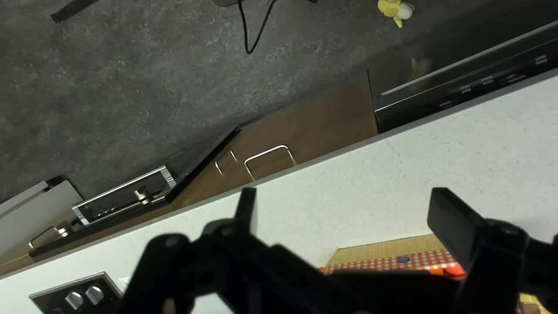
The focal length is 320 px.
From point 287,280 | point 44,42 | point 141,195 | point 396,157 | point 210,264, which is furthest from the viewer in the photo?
point 44,42

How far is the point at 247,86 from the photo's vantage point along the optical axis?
144.7cm

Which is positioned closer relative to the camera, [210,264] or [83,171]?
[210,264]

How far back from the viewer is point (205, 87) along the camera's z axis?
4.924 feet

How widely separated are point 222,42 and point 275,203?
1041mm

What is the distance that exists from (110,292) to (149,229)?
0.830 feet

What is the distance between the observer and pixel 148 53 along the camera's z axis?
4.943 feet

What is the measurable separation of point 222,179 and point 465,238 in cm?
68.4

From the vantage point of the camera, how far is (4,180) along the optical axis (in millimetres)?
2113

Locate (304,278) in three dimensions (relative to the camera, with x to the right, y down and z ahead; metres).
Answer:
(0.006, 0.032, 0.085)

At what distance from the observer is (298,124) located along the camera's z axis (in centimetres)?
91.1

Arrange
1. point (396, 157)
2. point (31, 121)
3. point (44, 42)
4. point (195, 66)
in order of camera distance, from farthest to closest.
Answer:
point (31, 121)
point (44, 42)
point (195, 66)
point (396, 157)

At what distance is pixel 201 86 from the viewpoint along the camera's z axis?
150.6cm

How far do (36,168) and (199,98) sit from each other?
1.282m

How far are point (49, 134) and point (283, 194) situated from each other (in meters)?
1.891

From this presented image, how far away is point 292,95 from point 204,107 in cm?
44.3

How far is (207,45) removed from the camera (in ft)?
4.642

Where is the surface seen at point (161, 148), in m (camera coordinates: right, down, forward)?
(-0.635, -0.048, 1.717)

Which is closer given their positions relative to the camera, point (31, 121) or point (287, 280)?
point (287, 280)

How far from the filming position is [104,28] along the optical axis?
1509 mm

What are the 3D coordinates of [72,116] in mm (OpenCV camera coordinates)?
(-1152, -228, 1771)

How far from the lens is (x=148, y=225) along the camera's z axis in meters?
0.676

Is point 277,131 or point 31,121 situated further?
point 31,121
